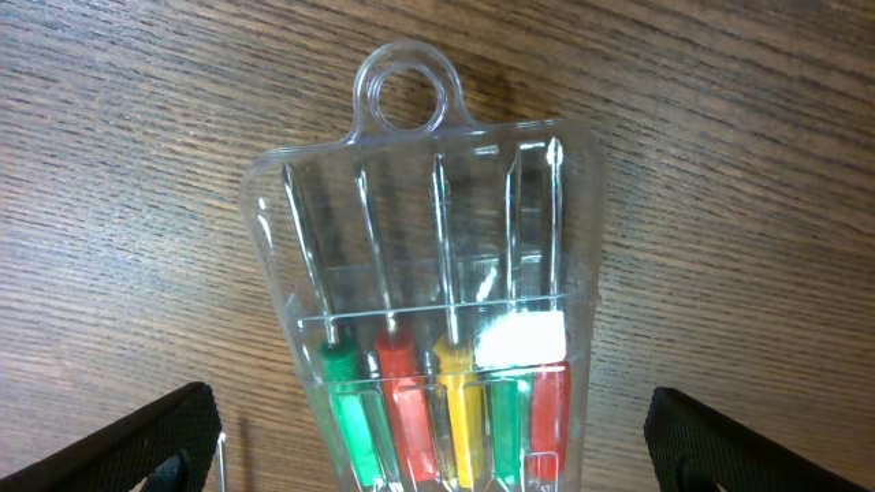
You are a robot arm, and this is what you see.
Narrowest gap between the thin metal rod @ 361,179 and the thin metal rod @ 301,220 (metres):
0.013
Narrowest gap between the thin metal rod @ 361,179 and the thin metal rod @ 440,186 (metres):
0.013
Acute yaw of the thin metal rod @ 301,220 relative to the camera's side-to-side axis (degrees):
80
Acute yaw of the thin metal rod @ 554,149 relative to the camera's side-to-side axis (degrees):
83
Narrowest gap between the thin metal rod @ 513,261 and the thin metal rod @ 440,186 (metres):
0.012
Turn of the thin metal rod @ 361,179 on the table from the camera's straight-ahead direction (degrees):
10
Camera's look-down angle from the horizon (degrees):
61
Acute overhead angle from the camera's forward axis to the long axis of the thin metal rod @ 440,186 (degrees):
7
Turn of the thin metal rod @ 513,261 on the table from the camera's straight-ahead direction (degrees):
5
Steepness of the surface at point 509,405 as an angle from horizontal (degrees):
10
